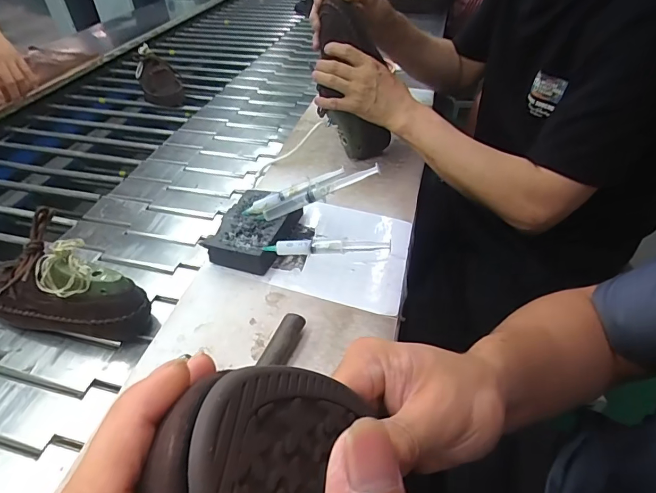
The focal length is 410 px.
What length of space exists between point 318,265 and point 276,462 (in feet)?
1.252

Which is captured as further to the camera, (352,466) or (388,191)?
(388,191)

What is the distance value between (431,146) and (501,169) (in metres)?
0.101

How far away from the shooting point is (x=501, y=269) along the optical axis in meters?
0.785

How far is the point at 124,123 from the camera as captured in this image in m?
0.942

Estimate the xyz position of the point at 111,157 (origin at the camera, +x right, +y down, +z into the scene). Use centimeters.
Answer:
(-44.5, -18.2, 84.2)

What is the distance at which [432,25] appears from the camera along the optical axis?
1.448 m

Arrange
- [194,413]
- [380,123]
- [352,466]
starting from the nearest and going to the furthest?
[352,466], [194,413], [380,123]

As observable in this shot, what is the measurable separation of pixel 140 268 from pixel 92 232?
0.131 m

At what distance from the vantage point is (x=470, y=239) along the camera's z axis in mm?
757

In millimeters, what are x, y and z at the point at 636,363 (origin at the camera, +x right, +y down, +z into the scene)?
(269, 102, 356)

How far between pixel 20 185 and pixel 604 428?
0.962 m

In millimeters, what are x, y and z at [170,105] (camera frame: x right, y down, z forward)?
(-385, -343, 997)

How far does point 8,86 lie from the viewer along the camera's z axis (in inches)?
36.21

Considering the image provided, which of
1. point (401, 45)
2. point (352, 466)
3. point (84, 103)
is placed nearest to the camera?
point (352, 466)

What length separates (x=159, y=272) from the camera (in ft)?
1.951

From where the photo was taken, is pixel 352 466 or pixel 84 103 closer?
pixel 352 466

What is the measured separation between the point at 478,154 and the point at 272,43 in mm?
1094

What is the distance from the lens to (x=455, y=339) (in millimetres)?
845

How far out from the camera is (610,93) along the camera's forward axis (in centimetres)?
49.2

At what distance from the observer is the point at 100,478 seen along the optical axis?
0.345ft

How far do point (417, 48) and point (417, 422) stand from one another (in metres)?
0.737
